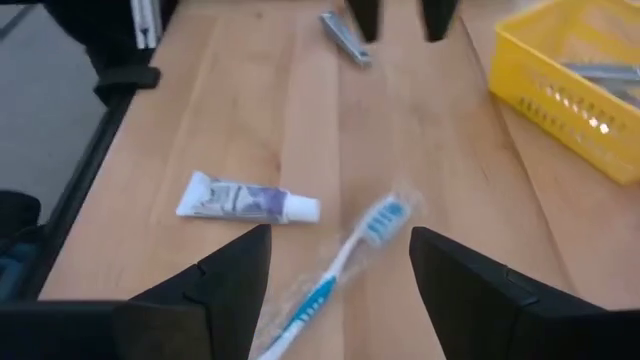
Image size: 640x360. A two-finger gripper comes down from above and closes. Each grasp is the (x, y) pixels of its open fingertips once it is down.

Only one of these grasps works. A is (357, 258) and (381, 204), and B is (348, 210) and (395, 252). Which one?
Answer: B

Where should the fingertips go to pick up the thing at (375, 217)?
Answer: [[345, 197], [410, 258]]

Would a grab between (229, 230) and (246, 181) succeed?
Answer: Yes

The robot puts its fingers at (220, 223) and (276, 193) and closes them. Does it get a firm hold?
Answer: No

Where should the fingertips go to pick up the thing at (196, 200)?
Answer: [[238, 236], [259, 182]]

